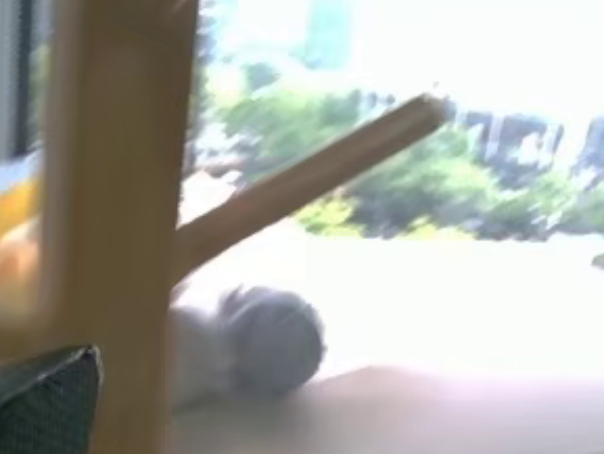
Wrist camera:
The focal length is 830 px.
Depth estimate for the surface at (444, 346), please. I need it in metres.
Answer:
Estimated at 0.51 metres.
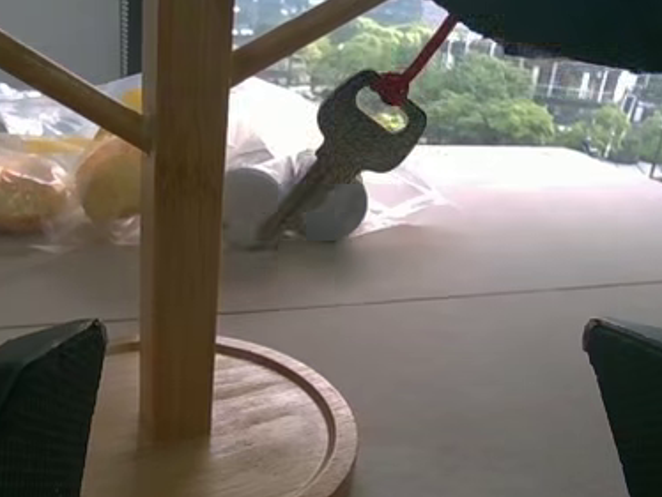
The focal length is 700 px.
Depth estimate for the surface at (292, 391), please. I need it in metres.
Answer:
Estimated at 0.28 metres.
